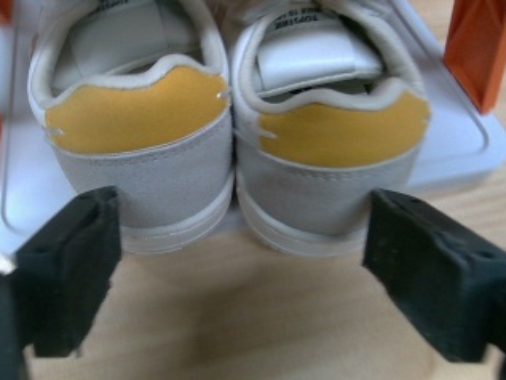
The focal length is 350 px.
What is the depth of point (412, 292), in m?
0.077
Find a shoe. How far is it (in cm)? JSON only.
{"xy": [130, 99], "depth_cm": 8.0}
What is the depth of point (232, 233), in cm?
15.1
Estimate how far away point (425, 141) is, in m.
0.166
